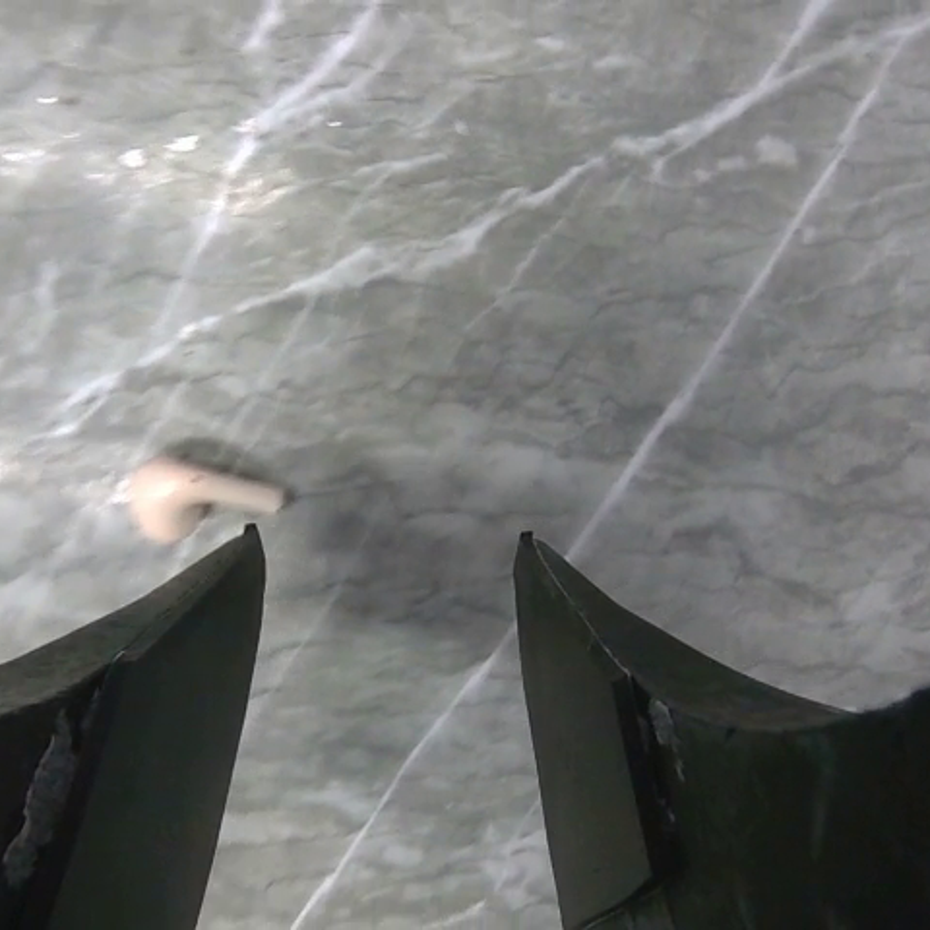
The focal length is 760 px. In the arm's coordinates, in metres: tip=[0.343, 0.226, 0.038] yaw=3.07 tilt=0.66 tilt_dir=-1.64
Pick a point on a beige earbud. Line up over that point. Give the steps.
Beige earbud: pixel (173, 493)
Where the gripper would land: (391, 519)
Error right in the picture ≈ -0.049 m
Error up in the picture ≈ 0.007 m
Picture right, in the arm's axes = (cos(yaw), sin(yaw)) = (cos(3.07), sin(3.07)) = (-0.997, 0.072)
Picture up, in the arm's axes = (-sin(yaw), cos(yaw)) = (-0.072, -0.997)
Move = error right * picture right + error up * picture up = -0.049 * (-0.997, 0.072) + 0.007 * (-0.072, -0.997) = (0.048, -0.011) m
Goal = tip + move = (0.343, 0.226) + (0.048, -0.011) = (0.391, 0.215) m
Distance to move = sqrt(0.048^2 + (-0.011)^2) = 0.049 m
Lined up before the move (within 0.02 m)? 0.049 >= 0.02, so no
